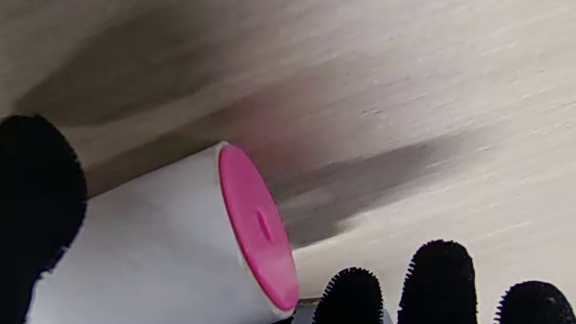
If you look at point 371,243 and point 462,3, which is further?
point 371,243

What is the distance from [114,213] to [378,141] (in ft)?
0.23

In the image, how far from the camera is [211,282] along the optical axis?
0.10 m

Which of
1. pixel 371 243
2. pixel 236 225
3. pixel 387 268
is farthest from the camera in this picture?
pixel 387 268

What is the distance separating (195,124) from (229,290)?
4.0 cm

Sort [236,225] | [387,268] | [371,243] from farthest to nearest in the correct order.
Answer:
1. [387,268]
2. [371,243]
3. [236,225]

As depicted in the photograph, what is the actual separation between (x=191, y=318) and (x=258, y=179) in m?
0.04

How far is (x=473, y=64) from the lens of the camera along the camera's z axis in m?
0.12

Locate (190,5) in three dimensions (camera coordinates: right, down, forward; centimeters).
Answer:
(-1.8, -2.8, 9.4)

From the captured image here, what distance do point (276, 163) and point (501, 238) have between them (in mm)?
122

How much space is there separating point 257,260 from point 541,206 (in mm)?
138

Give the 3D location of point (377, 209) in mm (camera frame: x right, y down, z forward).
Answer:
(30, 16, 167)

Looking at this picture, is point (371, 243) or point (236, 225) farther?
point (371, 243)

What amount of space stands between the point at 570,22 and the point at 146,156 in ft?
0.34

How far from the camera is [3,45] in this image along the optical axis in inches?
3.55

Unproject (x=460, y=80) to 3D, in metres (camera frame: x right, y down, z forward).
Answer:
(0.042, -0.019, 0.127)

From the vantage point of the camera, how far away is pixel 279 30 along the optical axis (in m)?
0.10

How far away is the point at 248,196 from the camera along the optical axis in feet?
0.38

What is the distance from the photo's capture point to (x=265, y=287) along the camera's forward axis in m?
0.10

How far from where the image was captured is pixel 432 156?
150mm

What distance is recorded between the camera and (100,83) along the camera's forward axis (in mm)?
102

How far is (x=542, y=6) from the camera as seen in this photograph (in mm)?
114

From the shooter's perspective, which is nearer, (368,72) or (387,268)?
(368,72)
